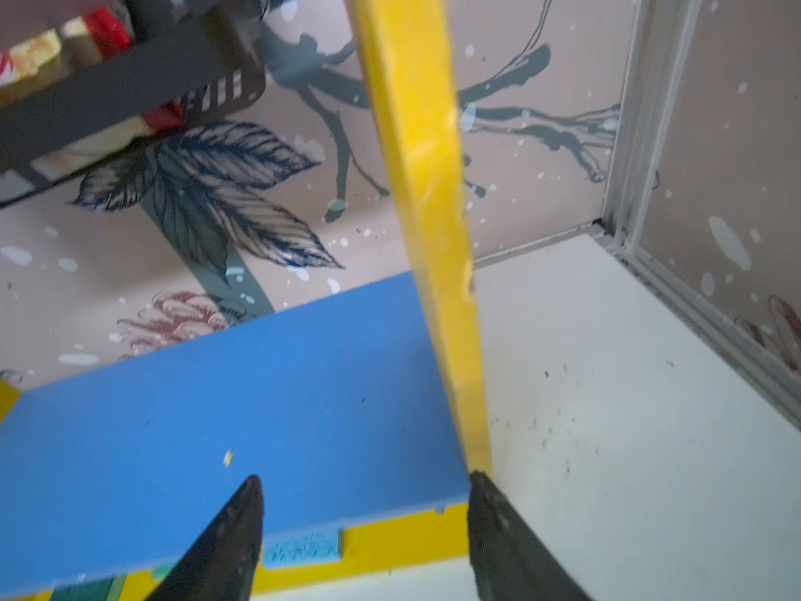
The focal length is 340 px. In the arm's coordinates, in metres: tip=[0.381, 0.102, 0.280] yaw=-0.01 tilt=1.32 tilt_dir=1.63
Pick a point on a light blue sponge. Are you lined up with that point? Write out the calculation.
Light blue sponge: pixel (315, 549)
Spot straight below the gripper: (429, 591)
Gap right in the image ≈ -0.115 m
Gap up in the image ≈ 0.053 m
Image right, in the arm's axes = (cos(yaw), sin(yaw)) = (cos(-0.01), sin(-0.01)) = (1.000, -0.010)
Image up, in the arm's axes = (-sin(yaw), cos(yaw)) = (0.010, 1.000)
Move = gap right · image right + gap up · image up = -0.115 · (1.000, -0.010) + 0.053 · (0.010, 1.000) = (-0.114, 0.054) m
Target = tip + move = (0.381, 0.102) + (-0.114, 0.054) = (0.267, 0.156) m
Length of the move = √((-0.114)² + 0.054²) = 0.126 m
Lined up (within 0.02 m)? 0.126 ≥ 0.02, so no
